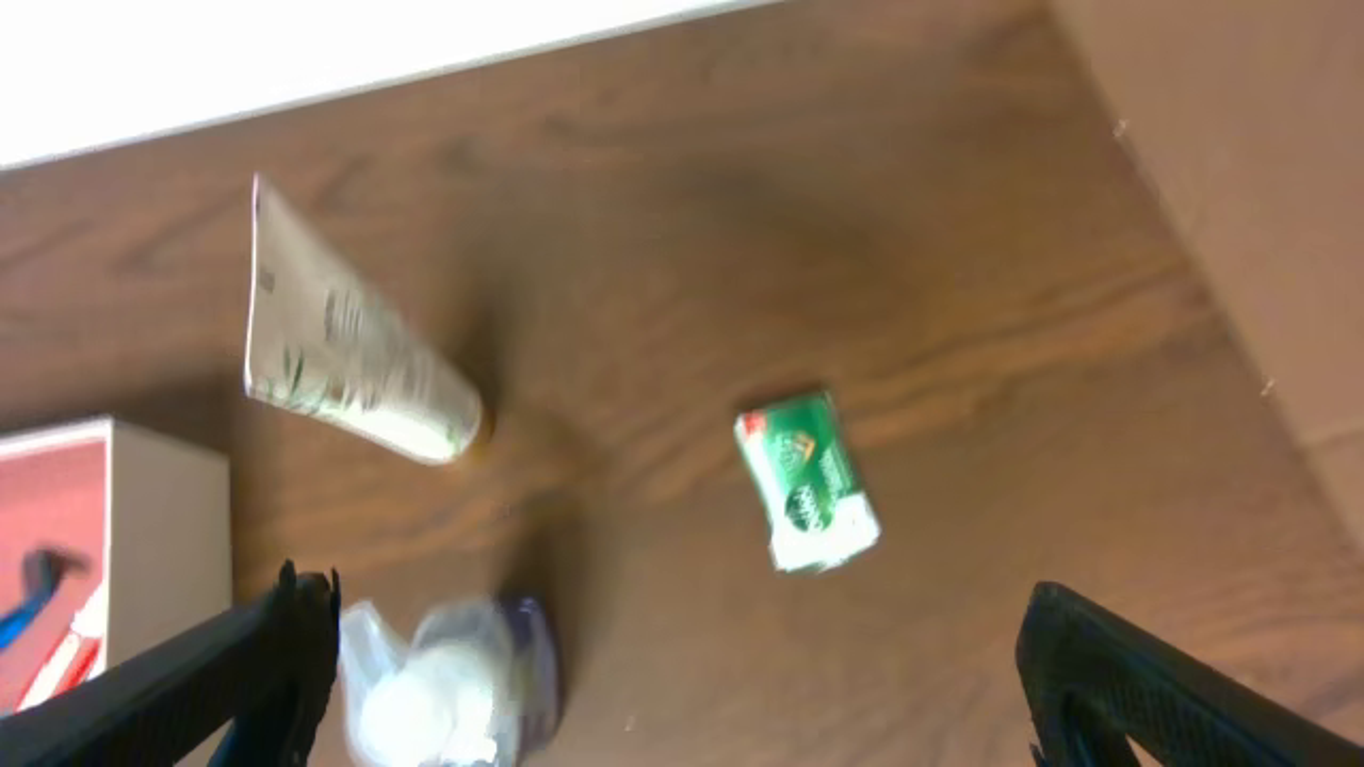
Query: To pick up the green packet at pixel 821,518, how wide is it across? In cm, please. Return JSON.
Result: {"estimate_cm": 5.3}
